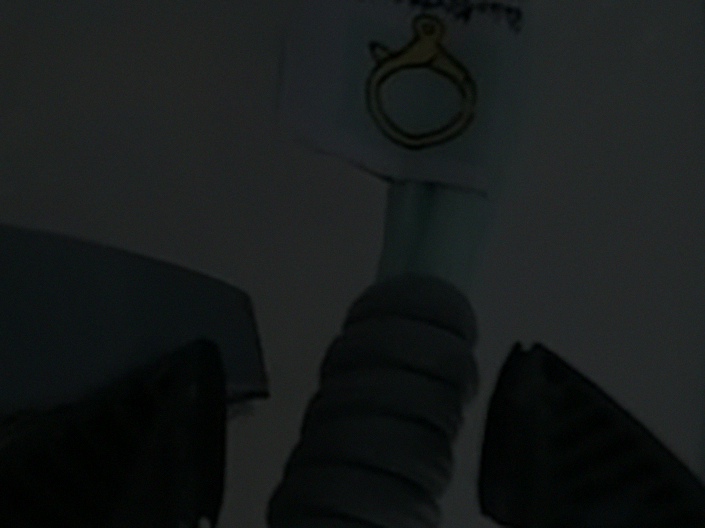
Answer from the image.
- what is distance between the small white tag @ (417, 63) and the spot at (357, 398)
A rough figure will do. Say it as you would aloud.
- Four centimetres
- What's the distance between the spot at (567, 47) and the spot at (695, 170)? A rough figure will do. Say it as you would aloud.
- Four centimetres
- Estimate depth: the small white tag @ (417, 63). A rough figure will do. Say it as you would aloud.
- Fifteen centimetres
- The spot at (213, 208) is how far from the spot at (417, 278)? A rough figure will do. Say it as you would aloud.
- Ten centimetres
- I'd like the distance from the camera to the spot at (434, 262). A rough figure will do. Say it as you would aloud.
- Fifteen centimetres
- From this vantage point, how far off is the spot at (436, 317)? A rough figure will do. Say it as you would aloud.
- Fourteen centimetres
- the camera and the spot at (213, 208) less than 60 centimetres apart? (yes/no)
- Yes
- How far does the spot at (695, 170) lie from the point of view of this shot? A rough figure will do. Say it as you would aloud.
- Twenty-five centimetres
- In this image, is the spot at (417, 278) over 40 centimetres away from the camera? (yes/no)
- No
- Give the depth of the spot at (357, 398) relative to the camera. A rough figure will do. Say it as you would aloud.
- Fourteen centimetres
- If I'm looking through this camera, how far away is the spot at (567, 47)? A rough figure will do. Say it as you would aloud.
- Twenty-four centimetres
